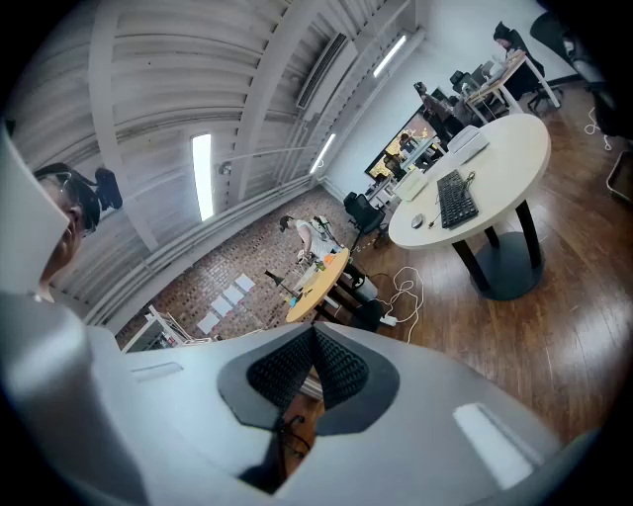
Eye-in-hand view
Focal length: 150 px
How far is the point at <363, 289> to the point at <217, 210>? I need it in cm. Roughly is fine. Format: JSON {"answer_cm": 302}
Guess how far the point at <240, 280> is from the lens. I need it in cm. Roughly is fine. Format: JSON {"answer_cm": 242}
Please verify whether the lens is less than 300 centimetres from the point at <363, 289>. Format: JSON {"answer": true}
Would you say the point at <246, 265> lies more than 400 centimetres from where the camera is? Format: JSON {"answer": false}
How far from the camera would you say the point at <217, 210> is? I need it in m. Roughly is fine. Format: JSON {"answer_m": 2.65}
